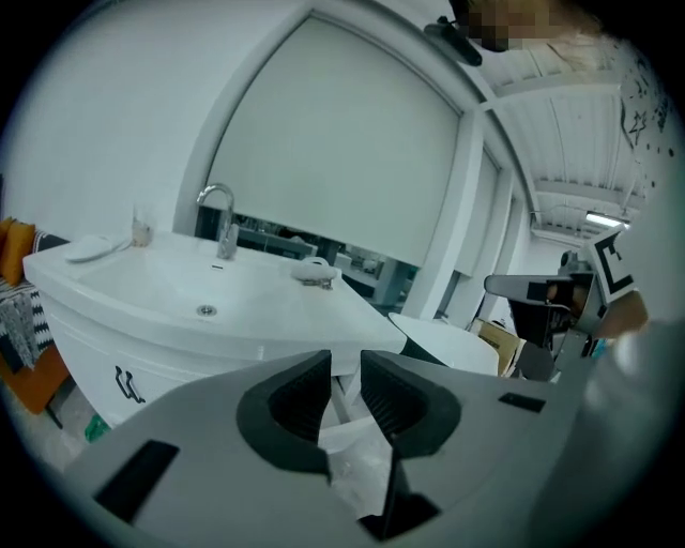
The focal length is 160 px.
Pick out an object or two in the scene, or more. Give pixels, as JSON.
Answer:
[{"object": "sink", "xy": [203, 289]}, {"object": "black handle", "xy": [128, 384]}]

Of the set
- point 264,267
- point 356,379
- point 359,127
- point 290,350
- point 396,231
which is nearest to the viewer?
point 290,350

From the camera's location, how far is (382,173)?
0.864 metres

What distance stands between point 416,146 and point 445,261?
0.860 meters

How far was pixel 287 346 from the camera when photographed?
0.238 m

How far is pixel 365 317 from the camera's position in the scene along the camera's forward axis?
421 millimetres

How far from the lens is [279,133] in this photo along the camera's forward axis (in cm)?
60.1

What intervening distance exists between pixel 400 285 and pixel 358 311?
1253 mm

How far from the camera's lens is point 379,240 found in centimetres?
99.9

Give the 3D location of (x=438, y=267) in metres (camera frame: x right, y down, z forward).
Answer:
(0.703, -0.049, 1.113)

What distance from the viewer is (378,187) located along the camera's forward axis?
2.897 feet

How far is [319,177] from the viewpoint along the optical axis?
0.747 meters

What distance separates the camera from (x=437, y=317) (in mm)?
1711

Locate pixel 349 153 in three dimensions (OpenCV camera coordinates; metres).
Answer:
(0.026, -0.653, 0.756)

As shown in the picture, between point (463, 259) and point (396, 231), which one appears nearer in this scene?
point (396, 231)

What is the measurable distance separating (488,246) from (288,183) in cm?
213.1

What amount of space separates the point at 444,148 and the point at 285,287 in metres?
1.515

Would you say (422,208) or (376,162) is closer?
(376,162)
